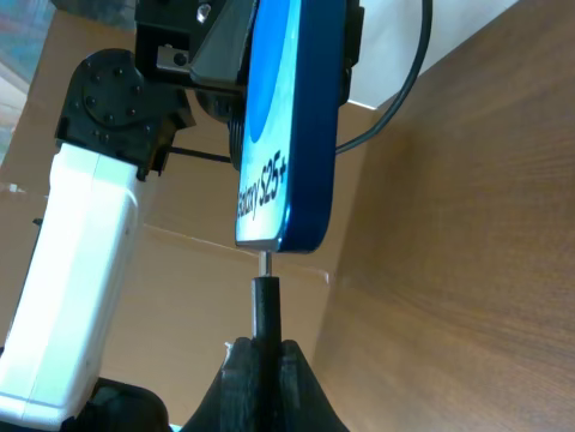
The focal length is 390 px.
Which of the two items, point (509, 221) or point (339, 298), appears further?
point (339, 298)

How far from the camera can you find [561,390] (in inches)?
12.14

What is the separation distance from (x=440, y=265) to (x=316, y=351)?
0.456m

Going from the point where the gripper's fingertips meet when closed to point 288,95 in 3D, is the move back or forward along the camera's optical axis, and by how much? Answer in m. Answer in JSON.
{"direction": "back", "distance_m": 0.029}

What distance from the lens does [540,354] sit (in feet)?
1.096

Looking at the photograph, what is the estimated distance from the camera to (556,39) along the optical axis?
0.420 metres

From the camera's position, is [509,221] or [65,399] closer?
[65,399]

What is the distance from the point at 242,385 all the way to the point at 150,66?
0.521ft

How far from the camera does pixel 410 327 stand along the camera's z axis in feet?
1.776

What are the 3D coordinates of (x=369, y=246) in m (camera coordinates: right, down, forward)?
(0.157, 0.059, 0.753)

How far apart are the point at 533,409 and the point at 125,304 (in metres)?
0.753

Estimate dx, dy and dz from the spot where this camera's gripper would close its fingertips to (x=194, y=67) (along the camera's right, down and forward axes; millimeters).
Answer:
(-35, -95, 63)

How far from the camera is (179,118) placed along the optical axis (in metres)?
0.267

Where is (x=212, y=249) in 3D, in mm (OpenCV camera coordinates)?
(-167, 73, 859)

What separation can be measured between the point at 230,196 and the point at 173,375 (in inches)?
16.17

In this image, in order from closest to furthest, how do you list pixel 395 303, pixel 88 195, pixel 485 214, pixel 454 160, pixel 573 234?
pixel 88 195 < pixel 573 234 < pixel 485 214 < pixel 454 160 < pixel 395 303

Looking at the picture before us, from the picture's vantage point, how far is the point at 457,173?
0.534 metres

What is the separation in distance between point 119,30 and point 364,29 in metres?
0.573

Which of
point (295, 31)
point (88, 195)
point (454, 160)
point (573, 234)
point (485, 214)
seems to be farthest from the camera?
point (454, 160)

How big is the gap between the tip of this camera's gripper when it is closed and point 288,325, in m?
0.819

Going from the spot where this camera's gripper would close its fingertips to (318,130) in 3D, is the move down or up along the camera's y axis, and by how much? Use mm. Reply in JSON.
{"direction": "up", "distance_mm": 48}

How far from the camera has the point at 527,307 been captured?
1.184ft

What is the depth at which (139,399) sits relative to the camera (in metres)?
0.319

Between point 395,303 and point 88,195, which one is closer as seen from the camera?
point 88,195

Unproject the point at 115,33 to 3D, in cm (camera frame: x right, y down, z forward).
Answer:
(-39.5, -42.0, 87.3)

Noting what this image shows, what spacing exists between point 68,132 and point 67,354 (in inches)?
5.74

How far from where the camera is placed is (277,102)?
2.96 inches
